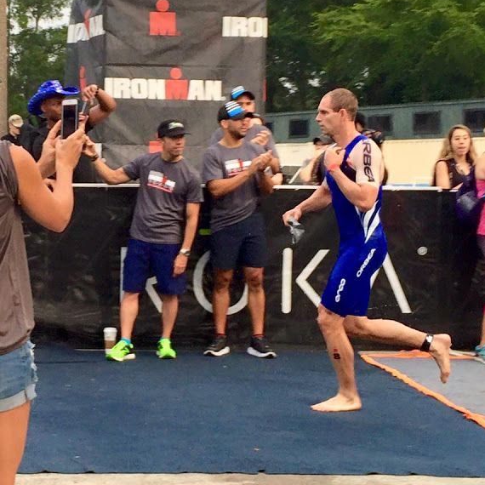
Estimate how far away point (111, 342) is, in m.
9.102
